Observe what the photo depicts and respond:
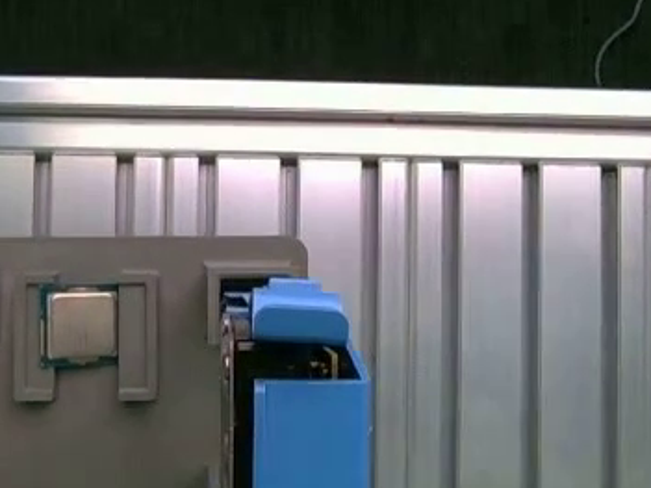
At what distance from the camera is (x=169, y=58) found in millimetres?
1153

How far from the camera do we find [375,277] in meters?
0.36

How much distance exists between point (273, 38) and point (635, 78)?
602mm

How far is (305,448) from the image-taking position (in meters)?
0.12

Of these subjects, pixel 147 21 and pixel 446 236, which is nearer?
pixel 446 236

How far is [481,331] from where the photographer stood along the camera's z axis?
370 mm

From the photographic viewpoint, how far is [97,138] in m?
0.34

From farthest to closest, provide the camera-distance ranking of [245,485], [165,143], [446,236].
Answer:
[446,236]
[165,143]
[245,485]

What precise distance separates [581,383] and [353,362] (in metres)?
0.28

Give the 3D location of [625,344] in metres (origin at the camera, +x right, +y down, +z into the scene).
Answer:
(0.147, 0.049, 0.381)

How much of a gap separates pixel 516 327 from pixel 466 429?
5.5 centimetres

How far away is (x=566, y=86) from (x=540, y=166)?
3.119ft

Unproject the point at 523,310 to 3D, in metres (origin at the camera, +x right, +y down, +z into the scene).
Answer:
(0.096, 0.033, 0.374)

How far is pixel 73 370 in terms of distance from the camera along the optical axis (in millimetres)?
330

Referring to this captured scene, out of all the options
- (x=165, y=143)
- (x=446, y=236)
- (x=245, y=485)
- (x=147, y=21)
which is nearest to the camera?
(x=245, y=485)

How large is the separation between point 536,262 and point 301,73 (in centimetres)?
86.9

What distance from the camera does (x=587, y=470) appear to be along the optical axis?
376 millimetres

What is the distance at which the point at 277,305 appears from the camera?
0.13m

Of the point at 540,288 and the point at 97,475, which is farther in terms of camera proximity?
the point at 540,288

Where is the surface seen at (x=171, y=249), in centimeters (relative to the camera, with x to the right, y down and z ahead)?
(-7.2, 0.3, 33.9)

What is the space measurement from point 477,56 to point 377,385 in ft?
3.19

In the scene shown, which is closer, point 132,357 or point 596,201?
point 132,357

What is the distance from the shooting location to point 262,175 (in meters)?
0.36
